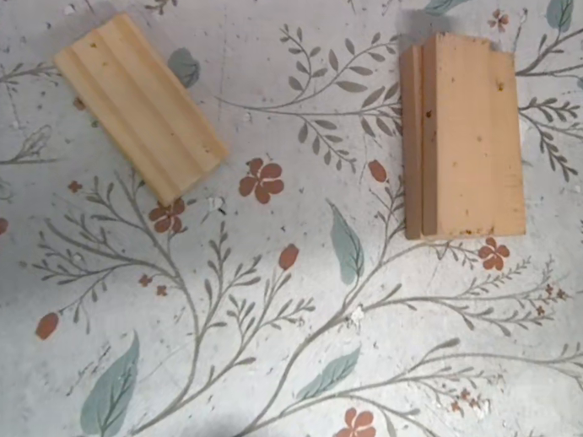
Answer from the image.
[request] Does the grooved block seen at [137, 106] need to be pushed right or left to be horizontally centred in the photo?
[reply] right
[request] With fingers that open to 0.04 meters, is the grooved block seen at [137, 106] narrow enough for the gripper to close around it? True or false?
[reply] true
